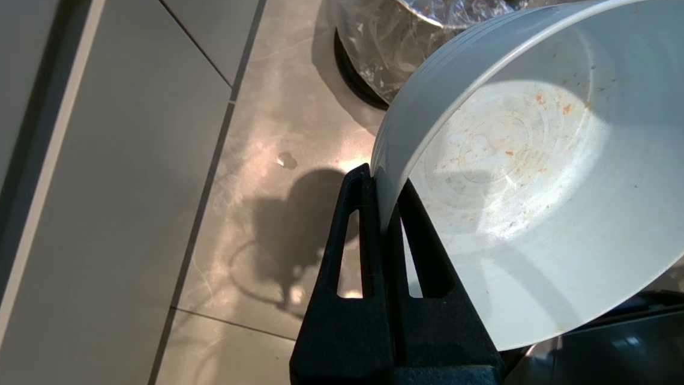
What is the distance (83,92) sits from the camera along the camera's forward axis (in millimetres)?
240

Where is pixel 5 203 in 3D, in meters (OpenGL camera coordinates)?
(-0.182, -0.006, -0.208)

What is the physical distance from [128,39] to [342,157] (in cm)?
40.7

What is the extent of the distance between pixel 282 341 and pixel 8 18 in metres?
0.57

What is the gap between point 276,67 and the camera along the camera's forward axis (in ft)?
2.13

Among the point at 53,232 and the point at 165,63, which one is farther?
the point at 165,63

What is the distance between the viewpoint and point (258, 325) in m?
0.64

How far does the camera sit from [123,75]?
0.913 feet

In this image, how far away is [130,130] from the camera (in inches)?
12.11

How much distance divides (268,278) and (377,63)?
0.38 metres

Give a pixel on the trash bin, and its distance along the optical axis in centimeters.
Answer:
(413, 31), 38.9 centimeters

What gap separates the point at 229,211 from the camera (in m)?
0.64

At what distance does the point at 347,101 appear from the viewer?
25.73 inches

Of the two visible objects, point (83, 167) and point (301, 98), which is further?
point (301, 98)

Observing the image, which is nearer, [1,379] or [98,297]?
[1,379]

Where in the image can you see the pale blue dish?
[533, 175]

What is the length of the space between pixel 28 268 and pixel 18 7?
0.15 meters

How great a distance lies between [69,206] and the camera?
0.26 m

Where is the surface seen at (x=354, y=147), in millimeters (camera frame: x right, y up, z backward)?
(20, 74, -651)
